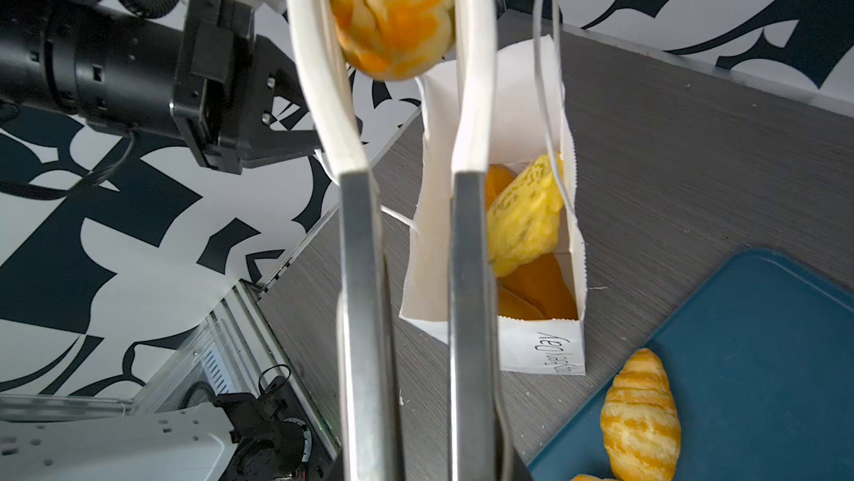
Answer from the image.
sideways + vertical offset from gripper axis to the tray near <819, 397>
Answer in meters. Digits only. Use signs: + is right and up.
[0.368, -0.191]
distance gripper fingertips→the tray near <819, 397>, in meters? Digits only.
0.447
